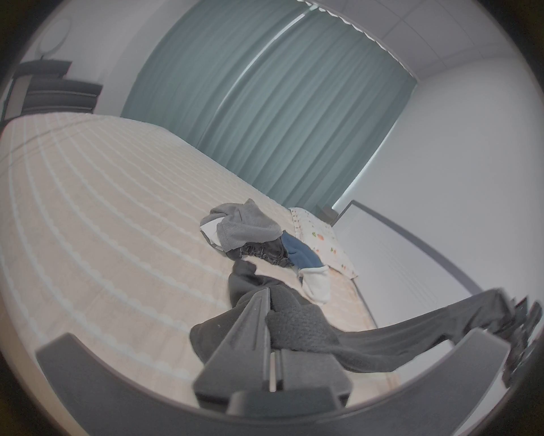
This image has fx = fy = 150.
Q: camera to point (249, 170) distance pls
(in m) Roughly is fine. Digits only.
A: 1.6
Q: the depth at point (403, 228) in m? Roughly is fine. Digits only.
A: 0.7
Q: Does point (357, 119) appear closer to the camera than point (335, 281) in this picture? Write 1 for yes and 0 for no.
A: 0
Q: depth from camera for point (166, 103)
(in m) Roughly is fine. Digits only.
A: 1.3
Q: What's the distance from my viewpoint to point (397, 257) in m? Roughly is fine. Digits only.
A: 0.6
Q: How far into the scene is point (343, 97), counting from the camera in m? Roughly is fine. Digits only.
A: 1.2
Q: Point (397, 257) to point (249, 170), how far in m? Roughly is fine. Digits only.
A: 1.5
